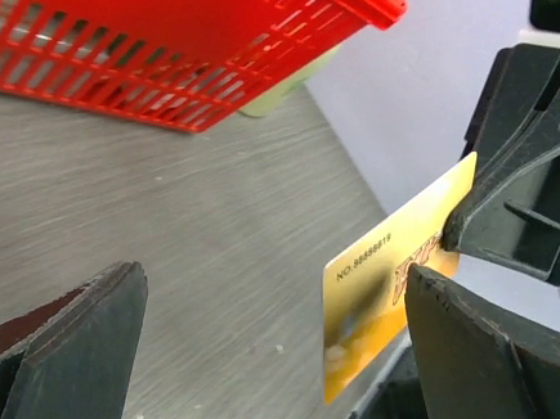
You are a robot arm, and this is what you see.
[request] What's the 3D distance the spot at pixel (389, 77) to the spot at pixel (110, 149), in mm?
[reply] Just about 451 mm.
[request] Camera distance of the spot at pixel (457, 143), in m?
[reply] It's roughly 0.711 m from the lens.
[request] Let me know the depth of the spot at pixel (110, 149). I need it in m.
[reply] The camera is 0.441 m from the spot at pixel (110, 149).
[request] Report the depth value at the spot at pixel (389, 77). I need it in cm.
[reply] Approximately 73.9 cm.
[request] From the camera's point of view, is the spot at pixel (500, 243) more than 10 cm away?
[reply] Yes
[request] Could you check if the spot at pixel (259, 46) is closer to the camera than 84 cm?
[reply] Yes
